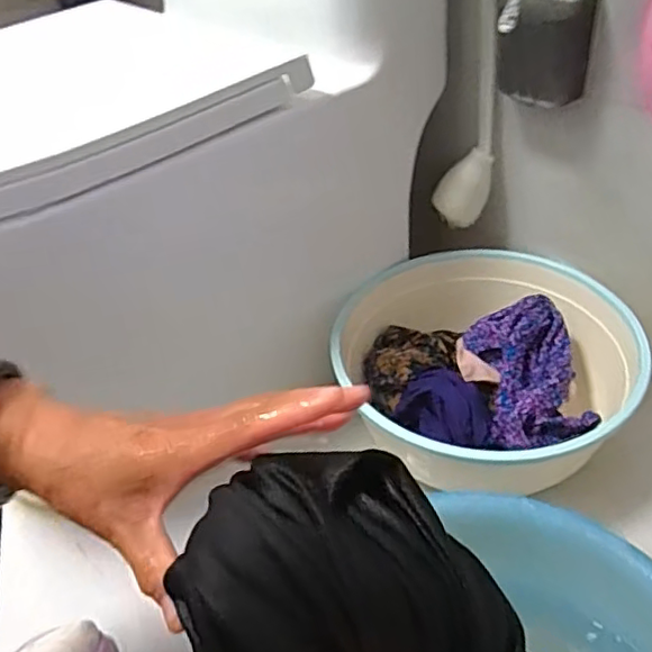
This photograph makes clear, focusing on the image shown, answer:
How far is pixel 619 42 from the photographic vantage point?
0.668 meters

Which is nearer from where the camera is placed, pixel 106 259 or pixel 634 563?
pixel 634 563

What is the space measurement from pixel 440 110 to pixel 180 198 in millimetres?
392

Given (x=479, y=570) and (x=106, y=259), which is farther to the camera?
(x=106, y=259)

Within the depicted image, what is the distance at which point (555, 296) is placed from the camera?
2.796ft

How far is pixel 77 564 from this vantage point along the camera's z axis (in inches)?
29.61

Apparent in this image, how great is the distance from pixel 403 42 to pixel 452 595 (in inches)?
28.65

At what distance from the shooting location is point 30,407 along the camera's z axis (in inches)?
13.34

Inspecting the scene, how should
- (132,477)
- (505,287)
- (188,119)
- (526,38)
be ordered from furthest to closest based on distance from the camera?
(505,287), (526,38), (188,119), (132,477)

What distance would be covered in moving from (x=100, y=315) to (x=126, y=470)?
0.341m

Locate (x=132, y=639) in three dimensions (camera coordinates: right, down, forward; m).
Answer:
(-0.194, 0.317, 0.694)

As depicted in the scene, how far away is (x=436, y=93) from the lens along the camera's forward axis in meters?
0.834

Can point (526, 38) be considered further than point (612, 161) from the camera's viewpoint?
No

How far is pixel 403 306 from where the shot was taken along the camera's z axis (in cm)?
91.9

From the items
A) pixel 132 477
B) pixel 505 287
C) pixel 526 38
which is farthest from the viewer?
pixel 505 287

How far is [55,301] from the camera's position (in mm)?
603

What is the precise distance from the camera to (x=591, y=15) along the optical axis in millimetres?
649

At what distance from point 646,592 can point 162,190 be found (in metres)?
0.532

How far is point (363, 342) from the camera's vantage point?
33.41 inches

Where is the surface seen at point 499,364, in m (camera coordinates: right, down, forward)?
(0.214, 0.047, 0.796)

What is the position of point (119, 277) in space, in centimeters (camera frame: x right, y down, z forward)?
(-18.6, -4.5, 61.9)

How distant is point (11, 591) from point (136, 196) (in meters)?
0.441

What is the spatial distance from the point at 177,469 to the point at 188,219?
0.360 m
